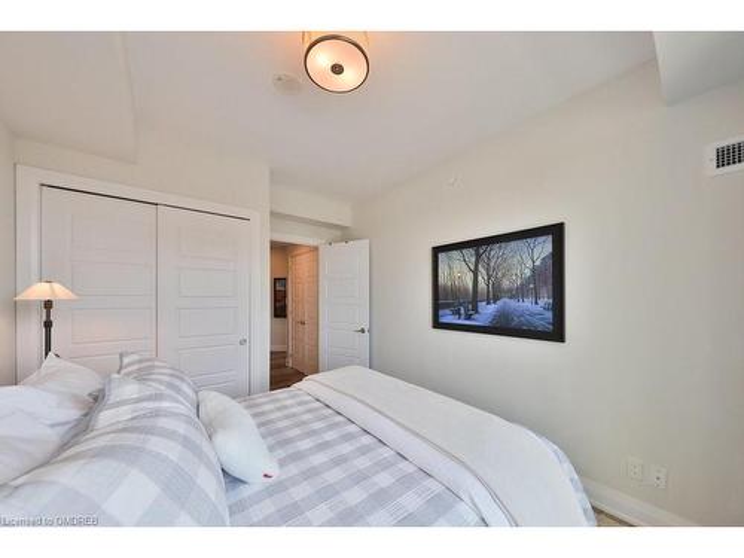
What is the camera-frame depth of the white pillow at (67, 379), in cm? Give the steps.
Edges: (22, 380), (96, 399)
Actual size parallel to the image plane ≈ 32.6 cm
Size in the image = √((96 - 22)² + (399 - 380)²) = 76 px
Focal length ≈ 280 px
Distance from the camera = focal length · actual size / size in the image = 280 · 32.6 / 76 = 120.1 cm
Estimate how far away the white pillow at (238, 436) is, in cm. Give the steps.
Edges: (209, 390), (259, 483)
Actual size parallel to the image plane ≈ 35.3 cm
Size in the image = √((259 - 209)² + (483 - 390)²) = 106 px
Distance from the camera = focal length · actual size / size in the image = 280 · 35.3 / 106 = 93.2 cm
